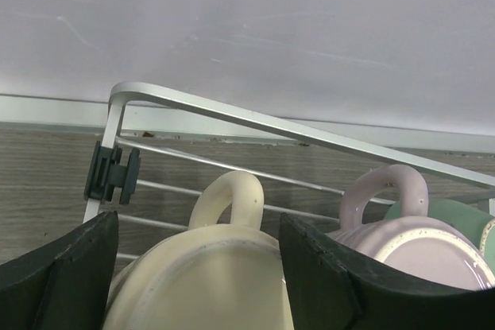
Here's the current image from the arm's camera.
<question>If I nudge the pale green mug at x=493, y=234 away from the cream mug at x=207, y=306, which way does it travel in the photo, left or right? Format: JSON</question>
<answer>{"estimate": "right"}</answer>
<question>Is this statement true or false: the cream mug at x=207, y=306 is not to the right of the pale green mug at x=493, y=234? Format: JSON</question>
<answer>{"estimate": "true"}</answer>
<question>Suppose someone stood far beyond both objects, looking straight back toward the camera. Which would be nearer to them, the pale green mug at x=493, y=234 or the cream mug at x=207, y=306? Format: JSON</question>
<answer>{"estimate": "the pale green mug"}</answer>
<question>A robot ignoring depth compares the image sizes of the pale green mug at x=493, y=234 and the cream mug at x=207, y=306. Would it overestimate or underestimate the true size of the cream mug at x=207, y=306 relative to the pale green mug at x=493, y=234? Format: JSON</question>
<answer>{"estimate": "overestimate"}</answer>
